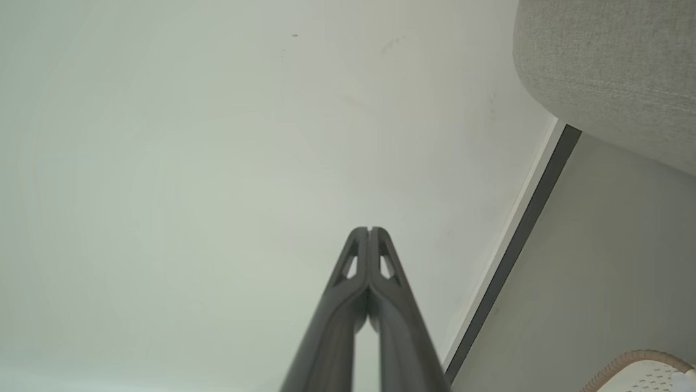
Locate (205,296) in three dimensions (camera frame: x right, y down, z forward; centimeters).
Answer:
(-35.2, 24.8, 79.4)

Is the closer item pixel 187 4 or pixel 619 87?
pixel 619 87

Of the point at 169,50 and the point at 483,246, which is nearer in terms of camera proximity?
the point at 169,50

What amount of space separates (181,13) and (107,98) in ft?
0.679

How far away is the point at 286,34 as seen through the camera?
0.554 meters

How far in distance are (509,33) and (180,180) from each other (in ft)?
2.228

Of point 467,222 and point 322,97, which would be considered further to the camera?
point 467,222

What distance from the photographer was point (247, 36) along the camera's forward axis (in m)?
0.555

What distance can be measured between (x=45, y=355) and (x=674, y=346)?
1.399 meters

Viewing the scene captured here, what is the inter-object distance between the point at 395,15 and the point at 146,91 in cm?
45.2

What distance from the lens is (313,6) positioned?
0.537m

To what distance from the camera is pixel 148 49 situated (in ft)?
1.850

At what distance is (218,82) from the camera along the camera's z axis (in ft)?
1.925

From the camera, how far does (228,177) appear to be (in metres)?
0.663

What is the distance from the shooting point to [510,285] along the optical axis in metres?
0.768

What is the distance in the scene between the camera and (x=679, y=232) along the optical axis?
1.312 ft

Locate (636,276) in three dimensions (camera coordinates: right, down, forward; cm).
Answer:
(45.7, 12.6, 45.3)

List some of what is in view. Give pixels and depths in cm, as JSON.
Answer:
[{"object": "sofa", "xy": [658, 75], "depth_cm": 17.2}]
